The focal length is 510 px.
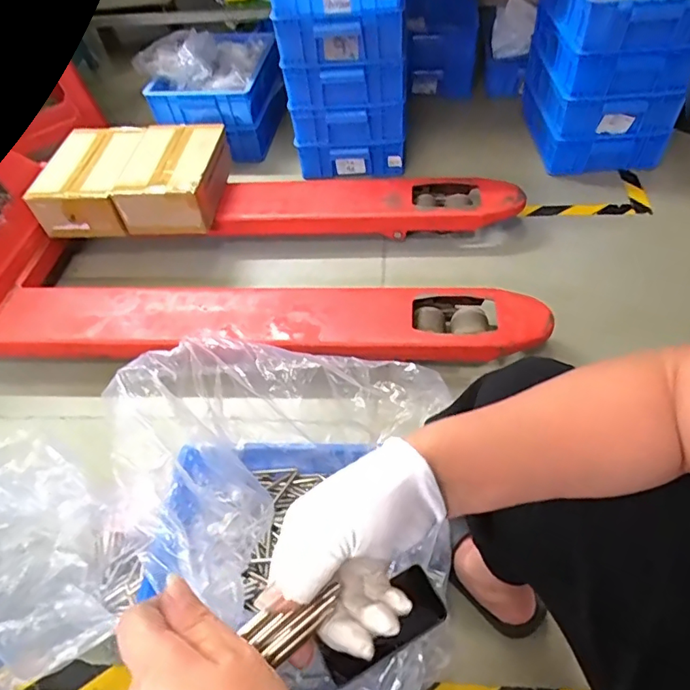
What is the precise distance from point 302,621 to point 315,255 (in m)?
1.06

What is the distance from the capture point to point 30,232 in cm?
115.9

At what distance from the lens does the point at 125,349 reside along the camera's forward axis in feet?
3.32

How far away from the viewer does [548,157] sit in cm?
135.8

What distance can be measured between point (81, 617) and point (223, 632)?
621 millimetres

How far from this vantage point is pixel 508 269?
118.1 cm

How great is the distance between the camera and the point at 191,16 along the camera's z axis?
195.3 centimetres

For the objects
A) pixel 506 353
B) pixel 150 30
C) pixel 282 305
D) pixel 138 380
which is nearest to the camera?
pixel 138 380

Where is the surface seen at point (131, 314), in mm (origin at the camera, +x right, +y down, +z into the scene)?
(-429, -61, 1049)

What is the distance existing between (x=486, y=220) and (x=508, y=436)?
0.96 metres

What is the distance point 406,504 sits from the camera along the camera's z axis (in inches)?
11.83

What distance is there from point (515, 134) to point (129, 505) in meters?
1.35

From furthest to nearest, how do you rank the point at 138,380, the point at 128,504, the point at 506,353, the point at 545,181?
the point at 545,181
the point at 506,353
the point at 138,380
the point at 128,504

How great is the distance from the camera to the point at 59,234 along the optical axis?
119.9 cm

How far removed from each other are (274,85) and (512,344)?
97.6 centimetres

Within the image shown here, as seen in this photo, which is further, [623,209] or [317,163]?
[317,163]

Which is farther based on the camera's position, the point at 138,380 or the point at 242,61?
the point at 242,61

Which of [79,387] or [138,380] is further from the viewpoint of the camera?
[79,387]

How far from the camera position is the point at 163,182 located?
1.13 m

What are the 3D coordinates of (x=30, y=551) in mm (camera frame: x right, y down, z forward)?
(-476, 313, 792)

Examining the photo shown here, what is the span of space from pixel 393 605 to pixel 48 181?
121.9 centimetres

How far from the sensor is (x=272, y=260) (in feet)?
4.20

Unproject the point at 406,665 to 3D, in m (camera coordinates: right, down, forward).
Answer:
(0.074, 0.384, 0.607)
